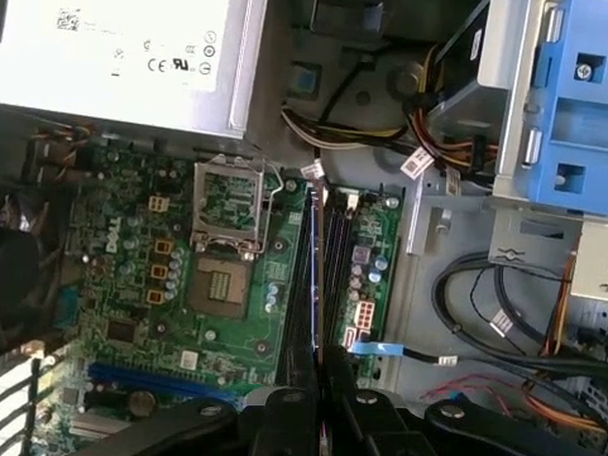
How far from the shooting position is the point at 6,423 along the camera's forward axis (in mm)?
346

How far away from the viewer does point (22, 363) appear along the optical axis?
35.1cm

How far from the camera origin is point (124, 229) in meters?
0.359

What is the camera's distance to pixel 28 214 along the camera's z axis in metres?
0.267

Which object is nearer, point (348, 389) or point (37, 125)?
point (348, 389)

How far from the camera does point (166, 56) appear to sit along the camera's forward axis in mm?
210

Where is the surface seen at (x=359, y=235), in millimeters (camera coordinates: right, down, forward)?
(39, 5, 352)

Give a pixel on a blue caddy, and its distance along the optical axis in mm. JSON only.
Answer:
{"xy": [594, 108], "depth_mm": 197}

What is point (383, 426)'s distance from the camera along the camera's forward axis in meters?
0.103

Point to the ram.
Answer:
(315, 265)

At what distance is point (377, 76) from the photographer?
1.163 ft

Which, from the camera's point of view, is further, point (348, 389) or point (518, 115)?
point (518, 115)

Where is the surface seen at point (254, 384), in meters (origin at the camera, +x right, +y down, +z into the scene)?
(-0.036, 0.113, 0.364)

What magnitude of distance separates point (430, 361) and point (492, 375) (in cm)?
4.6

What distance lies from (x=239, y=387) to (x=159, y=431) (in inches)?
10.92

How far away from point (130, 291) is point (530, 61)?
294 mm

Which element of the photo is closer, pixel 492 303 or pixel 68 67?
pixel 68 67

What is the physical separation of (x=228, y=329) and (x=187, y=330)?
3.0 cm

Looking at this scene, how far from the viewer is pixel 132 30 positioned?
20.9cm
